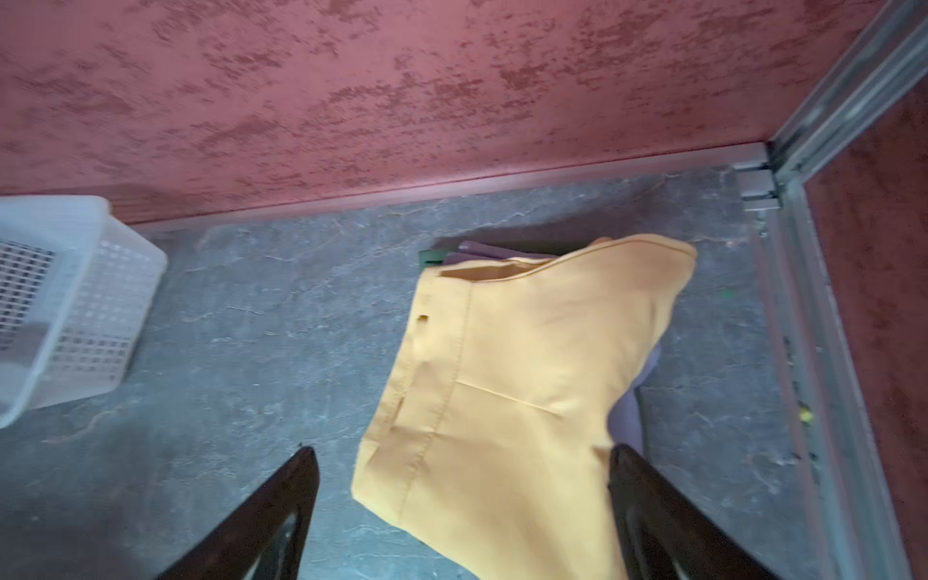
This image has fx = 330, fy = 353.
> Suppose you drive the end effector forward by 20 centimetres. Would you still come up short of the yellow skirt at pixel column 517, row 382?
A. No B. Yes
A
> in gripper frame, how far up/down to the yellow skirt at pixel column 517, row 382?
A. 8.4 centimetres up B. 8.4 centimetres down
B
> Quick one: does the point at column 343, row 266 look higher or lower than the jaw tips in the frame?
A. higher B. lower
A
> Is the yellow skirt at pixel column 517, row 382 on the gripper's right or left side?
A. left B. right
B
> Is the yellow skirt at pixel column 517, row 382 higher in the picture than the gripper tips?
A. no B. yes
B
